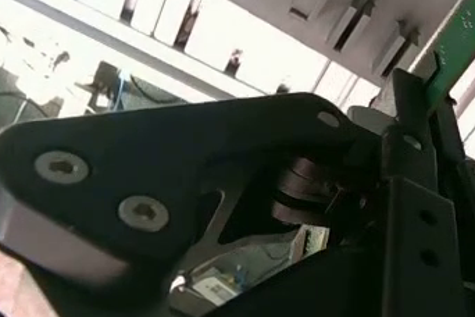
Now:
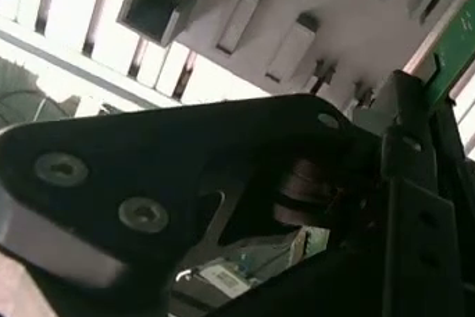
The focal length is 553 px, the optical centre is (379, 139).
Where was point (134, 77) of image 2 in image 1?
[127, 21]
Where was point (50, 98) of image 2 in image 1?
[31, 99]
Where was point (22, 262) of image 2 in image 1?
on the gripper
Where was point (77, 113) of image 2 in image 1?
[60, 115]
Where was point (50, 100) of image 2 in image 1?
[31, 102]
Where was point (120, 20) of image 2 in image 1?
out of view
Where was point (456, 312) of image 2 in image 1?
on the gripper
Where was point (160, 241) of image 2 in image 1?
on the gripper
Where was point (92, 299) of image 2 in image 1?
on the gripper
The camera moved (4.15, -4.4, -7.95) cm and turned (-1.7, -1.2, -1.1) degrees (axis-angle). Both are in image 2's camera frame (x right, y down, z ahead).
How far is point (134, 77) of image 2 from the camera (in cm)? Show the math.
Match in image 1: (127, 21)
Lens distortion: small
With the camera's turn undone = (127, 21) rotated by (1.7, 1.2, 1.1) degrees = (142, 0)
Shift in y = 0 - 77 = -77 px
Pixels from centre = 0 - 139 = -139 px
Depth = (focal length * move down - pixels from centre * move ahead) / shift = (553 * (-4.4) - (-139) * (-7.95)) / (-77) = (-2433.2 - 1105.05) / (-77) = -3538.25 / (-77) = 46.0 cm
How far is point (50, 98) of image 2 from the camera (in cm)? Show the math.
Match in image 1: (31, 99)
Lens distortion: too large to triangulate
Depth by eye ~ 145.6 cm
